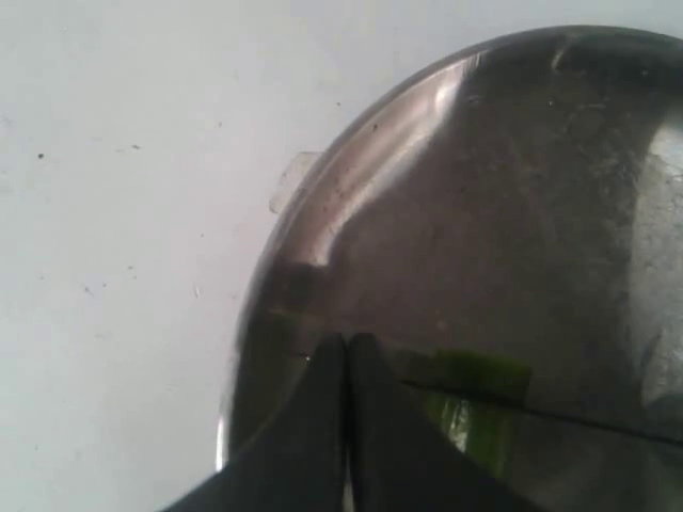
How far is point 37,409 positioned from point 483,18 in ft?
0.645

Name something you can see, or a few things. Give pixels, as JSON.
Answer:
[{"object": "vegetable", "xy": [470, 412]}]

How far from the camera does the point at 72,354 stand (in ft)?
0.494

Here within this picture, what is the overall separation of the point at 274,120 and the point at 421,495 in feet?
0.451

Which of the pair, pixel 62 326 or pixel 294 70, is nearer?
pixel 62 326

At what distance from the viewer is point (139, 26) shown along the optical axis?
6.93 inches

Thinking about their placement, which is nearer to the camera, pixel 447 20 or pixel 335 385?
pixel 335 385

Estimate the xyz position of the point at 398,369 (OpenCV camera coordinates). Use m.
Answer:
(0.018, 0.043, 0.163)

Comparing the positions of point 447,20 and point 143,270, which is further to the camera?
point 447,20

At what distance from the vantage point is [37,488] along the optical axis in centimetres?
14.2

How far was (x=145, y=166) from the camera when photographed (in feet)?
0.544

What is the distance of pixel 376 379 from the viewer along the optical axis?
94mm

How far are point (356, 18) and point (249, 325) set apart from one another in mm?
115

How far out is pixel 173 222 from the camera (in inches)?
6.42

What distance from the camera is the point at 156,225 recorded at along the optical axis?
0.162m

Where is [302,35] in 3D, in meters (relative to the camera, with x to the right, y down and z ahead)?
(-0.013, -0.069, 0.186)

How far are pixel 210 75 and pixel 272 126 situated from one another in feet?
0.088

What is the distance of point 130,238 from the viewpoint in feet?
0.526
